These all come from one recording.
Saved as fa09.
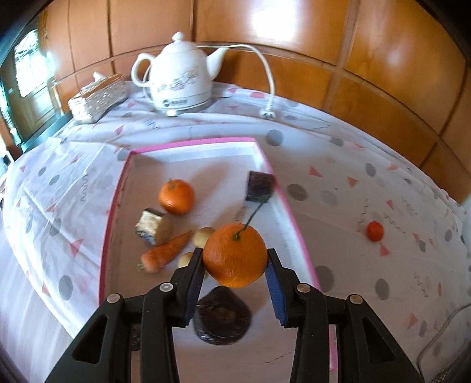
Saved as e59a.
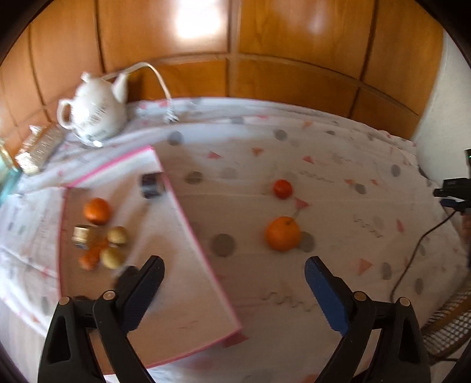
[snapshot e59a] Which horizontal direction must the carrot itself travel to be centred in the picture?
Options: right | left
right
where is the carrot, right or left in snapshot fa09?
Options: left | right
left
